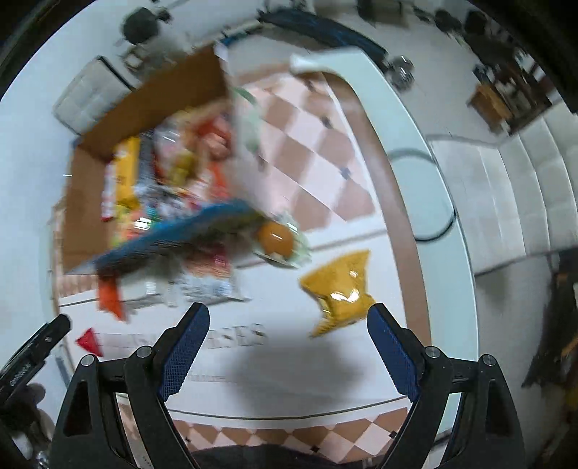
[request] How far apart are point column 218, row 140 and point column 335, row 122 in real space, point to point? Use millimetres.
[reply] 163mm
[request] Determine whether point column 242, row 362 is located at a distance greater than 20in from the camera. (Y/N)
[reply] N
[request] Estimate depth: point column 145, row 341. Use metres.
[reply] 0.291m
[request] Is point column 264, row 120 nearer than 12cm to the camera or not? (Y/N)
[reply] N
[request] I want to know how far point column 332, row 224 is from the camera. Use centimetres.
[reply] 25.8cm
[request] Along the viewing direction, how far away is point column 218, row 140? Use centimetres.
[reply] 27.1cm
